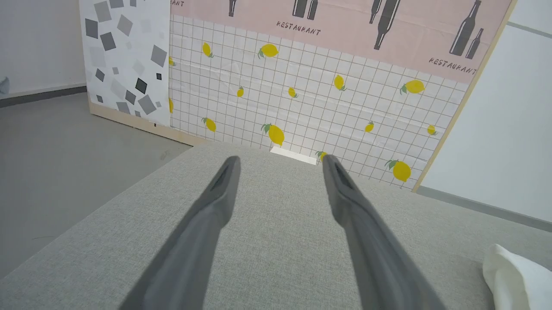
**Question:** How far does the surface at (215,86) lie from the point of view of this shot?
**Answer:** 98.4 cm from the camera.

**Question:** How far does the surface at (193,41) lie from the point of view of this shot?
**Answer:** 92.3 cm from the camera.

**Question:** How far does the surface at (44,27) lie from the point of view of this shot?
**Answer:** 116.6 cm from the camera.

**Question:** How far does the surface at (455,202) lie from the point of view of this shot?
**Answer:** 107.0 cm from the camera.

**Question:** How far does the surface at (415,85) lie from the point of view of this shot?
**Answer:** 79.8 cm from the camera.

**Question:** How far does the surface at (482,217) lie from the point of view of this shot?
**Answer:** 41.4 cm from the camera.

